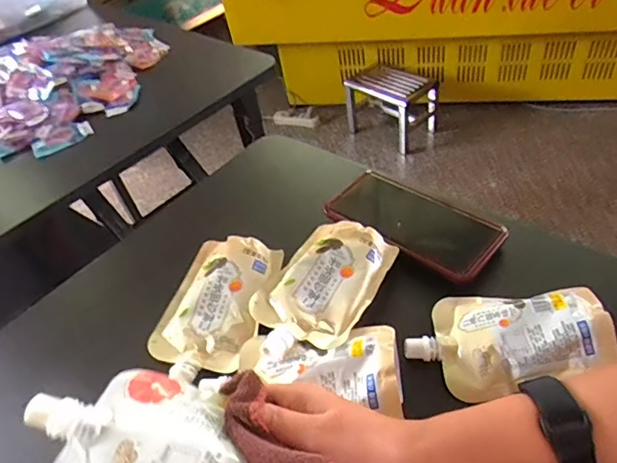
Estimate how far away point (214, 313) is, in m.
0.41
